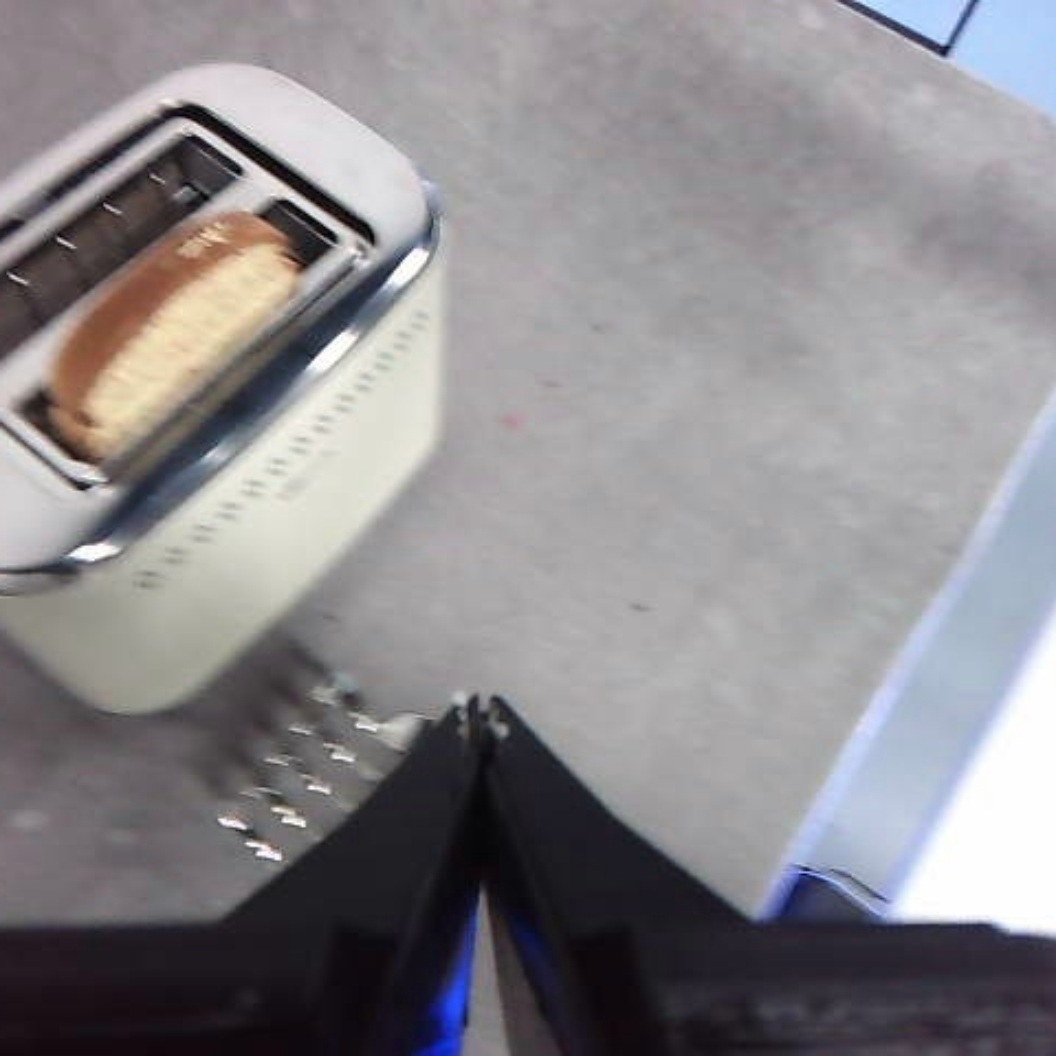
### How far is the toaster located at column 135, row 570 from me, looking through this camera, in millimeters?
371 millimeters

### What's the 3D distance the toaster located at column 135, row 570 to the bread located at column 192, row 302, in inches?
4 inches

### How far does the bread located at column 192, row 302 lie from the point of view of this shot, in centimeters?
34 centimeters

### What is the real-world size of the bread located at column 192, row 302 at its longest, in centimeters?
11 centimeters

